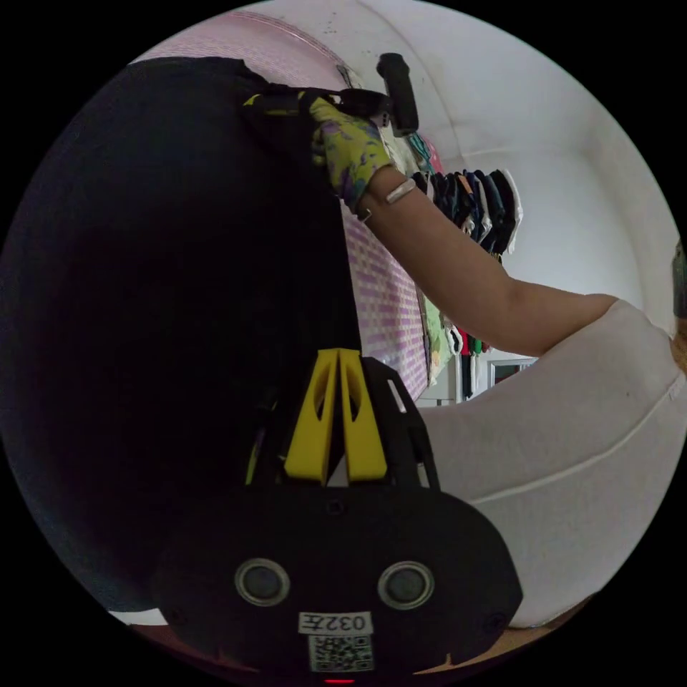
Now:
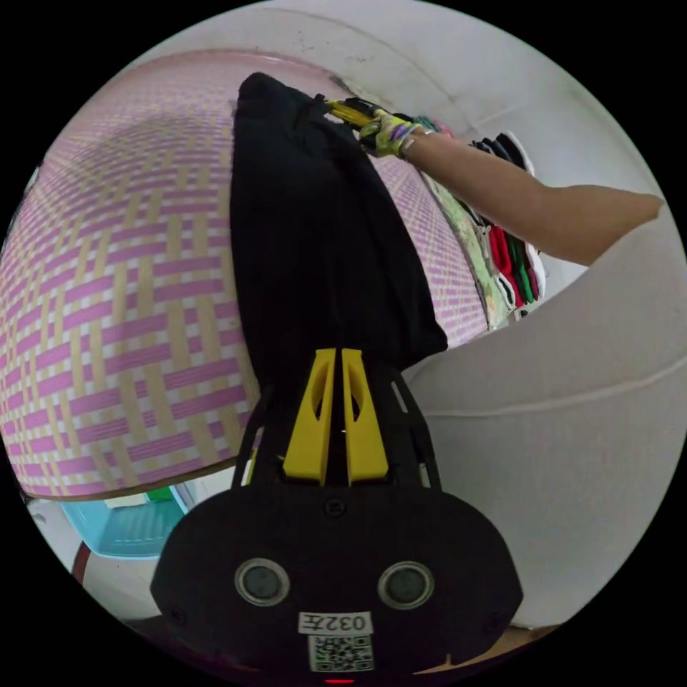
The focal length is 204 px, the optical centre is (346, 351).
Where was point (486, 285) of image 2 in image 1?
[436, 338]
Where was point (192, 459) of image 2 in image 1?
out of view
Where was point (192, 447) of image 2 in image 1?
out of view
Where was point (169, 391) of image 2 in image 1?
out of view
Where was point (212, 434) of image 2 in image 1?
out of view
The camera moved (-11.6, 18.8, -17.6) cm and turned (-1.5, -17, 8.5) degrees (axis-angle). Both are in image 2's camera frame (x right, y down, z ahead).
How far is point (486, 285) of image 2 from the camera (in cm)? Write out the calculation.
Match in image 1: (436, 338)
Lens distortion: too large to triangulate
Depth by eye ≈ 87.7 cm
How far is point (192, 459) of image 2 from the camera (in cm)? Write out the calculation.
Match in image 1: out of view, so can't triangulate
Depth by eye ≈ 16.4 cm
